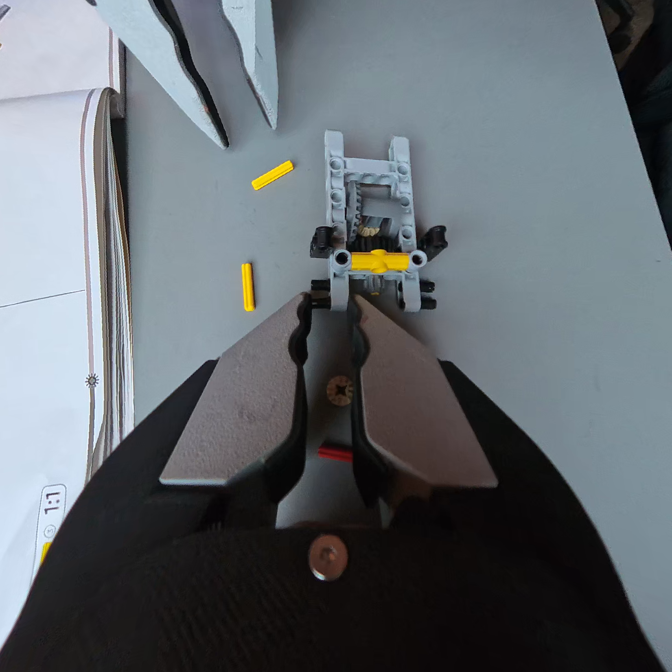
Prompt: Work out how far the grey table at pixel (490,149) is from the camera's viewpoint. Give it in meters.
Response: Around 0.171 meters.

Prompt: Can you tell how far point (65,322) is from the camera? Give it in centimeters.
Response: Estimated at 14.6 centimeters.

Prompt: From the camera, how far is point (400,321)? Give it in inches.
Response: Roughly 6.0 inches.

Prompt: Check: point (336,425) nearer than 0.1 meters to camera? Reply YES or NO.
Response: NO

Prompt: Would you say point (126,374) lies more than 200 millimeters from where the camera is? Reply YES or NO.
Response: NO

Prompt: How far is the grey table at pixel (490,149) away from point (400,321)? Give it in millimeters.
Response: Looks like 106 millimeters.

